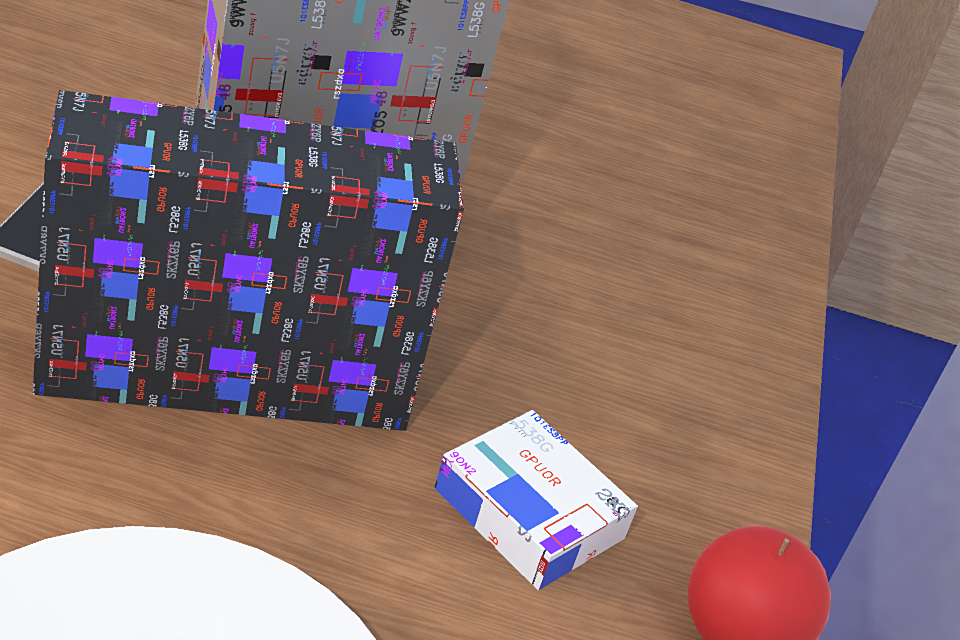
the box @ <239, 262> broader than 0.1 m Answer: yes
